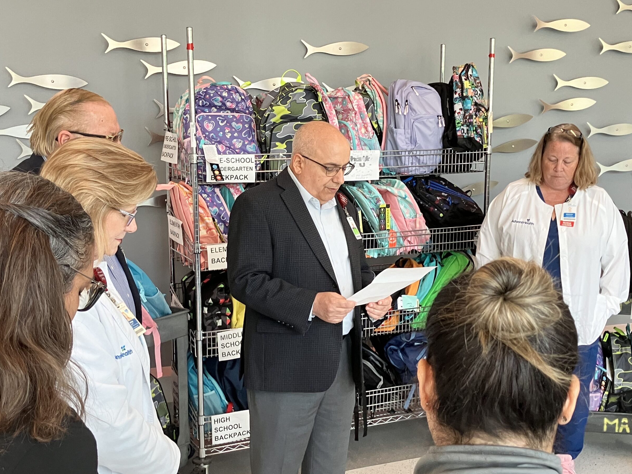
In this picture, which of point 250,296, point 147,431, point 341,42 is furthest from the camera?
point 341,42

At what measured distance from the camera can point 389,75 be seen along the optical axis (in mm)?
4091

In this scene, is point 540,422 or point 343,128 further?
point 343,128

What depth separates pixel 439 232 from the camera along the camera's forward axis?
3.43 meters

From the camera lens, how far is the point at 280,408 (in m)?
2.28

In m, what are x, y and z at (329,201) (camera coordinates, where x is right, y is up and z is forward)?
(0.05, 0.14, 2.39)

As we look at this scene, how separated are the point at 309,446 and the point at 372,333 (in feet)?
3.55

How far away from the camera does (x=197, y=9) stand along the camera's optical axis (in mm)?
3624

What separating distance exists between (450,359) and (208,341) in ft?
7.36

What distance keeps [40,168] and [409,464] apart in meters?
2.48

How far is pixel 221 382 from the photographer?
3249mm

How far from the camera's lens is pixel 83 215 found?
1.08 m

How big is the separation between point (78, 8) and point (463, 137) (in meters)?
2.29

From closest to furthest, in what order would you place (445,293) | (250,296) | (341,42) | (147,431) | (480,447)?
(480,447) < (445,293) < (147,431) < (250,296) < (341,42)

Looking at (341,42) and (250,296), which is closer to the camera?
(250,296)

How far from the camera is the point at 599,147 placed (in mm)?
4516

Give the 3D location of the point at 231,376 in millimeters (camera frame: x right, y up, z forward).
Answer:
(-448, -745, 3233)

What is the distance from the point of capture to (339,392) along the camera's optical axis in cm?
241

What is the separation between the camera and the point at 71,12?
3408mm

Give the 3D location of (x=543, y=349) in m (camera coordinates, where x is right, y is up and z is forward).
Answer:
(0.39, -0.19, 1.04)

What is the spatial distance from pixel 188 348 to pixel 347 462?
1076mm

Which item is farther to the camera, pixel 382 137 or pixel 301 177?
pixel 382 137

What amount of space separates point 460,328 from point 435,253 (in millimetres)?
2629
